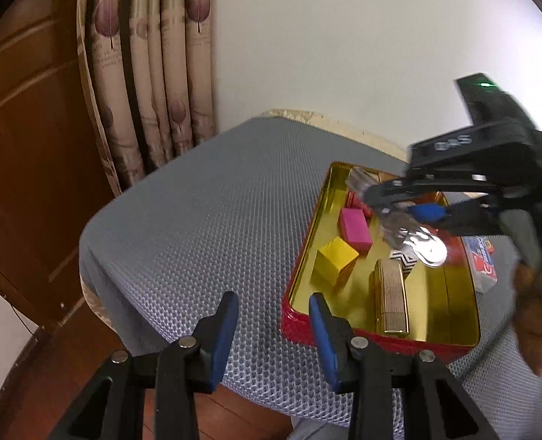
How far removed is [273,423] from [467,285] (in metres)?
0.663

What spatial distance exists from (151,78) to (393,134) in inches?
26.50

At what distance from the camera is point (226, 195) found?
1.062ft

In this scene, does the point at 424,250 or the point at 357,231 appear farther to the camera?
the point at 357,231

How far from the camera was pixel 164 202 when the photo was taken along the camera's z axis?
1.003 ft

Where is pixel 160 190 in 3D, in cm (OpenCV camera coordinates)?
(-16.8, -4.7, 32.5)

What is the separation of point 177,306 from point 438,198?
348mm

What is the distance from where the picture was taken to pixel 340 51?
1.471ft

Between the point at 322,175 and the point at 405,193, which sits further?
the point at 322,175

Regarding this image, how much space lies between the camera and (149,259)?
236 mm

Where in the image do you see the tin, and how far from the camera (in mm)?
(302, 328), 158 mm

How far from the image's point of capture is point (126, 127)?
1.647 feet

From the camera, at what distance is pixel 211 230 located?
274mm

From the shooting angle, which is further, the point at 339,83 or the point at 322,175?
the point at 339,83

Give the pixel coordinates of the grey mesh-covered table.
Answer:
(201, 221)

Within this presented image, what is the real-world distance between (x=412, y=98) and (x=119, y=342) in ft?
3.896

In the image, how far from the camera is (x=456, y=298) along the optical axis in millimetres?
175

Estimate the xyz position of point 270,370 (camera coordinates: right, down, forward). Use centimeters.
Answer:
(-0.1, 12.3, 16.2)

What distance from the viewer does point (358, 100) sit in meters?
0.512
